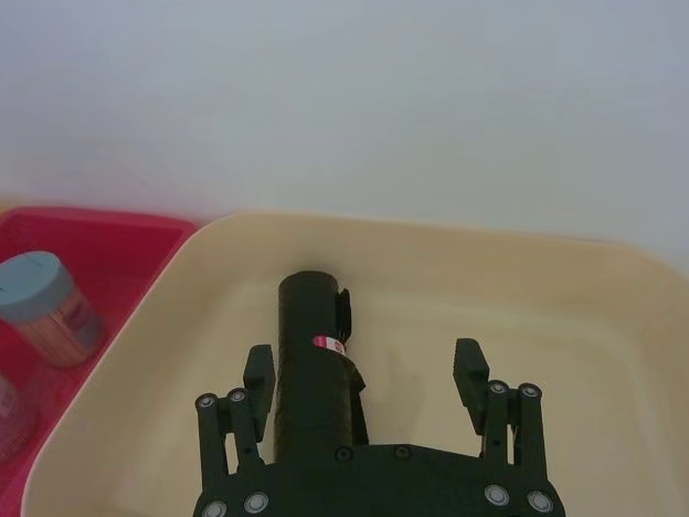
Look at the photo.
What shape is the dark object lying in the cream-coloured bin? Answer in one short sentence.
It is a long cylinder.
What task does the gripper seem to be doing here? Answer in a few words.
Picking or placing an object
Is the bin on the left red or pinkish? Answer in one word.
Yes
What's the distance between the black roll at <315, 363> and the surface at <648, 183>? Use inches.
approximately 9.4 inches
